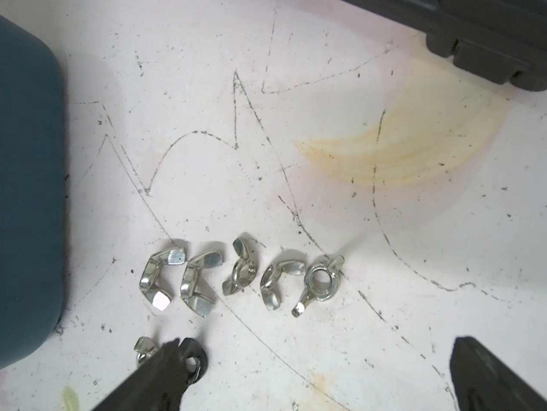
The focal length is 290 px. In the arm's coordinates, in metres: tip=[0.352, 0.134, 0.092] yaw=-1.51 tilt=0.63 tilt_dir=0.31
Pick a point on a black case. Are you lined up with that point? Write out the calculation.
Black case: pixel (527, 7)
Where the gripper would land if lowered vertically: (340, 302)
Error right in the image ≈ 0.078 m
Error up in the image ≈ 0.116 m
Image right, in the arm's axes = (cos(yaw), sin(yaw)) = (cos(-1.51), sin(-1.51)) = (0.061, -0.998)
Image up, in the arm's axes = (-sin(yaw), cos(yaw)) = (0.998, 0.061)
Move = error right × image right + error up × image up = 0.078 × (0.061, -0.998) + 0.116 × (0.998, 0.061) = (0.121, -0.071) m
Goal = tip + move = (0.352, 0.134) + (0.121, -0.071) = (0.473, 0.063) m
Distance to move = √(0.121² + (-0.071)²) = 0.140 m
Lined up (within 0.02 m)? 0.140 ≥ 0.02, so no
